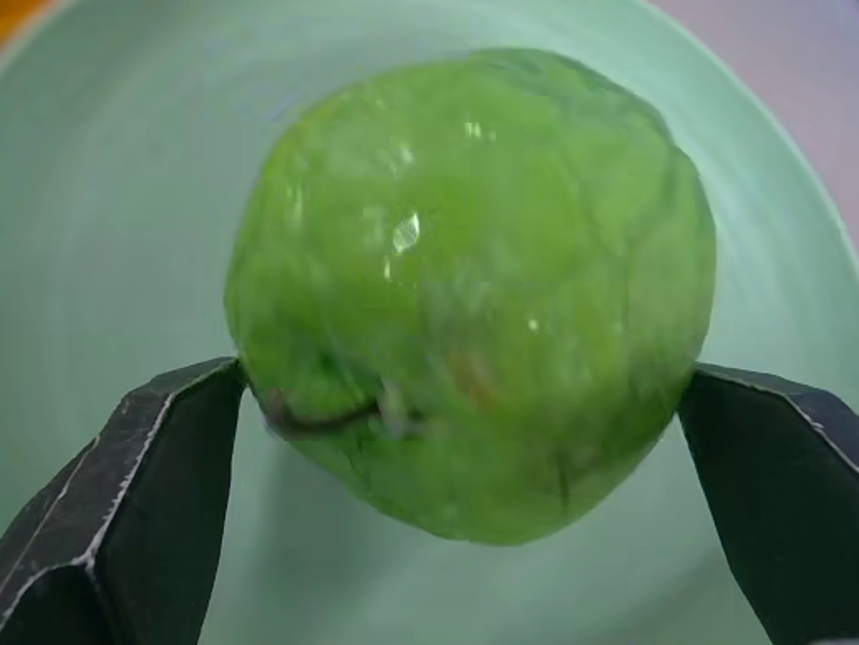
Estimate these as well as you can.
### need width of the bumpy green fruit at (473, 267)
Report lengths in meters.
Roughly 0.062 m.

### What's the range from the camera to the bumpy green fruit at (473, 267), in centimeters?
Roughly 7.3 cm.

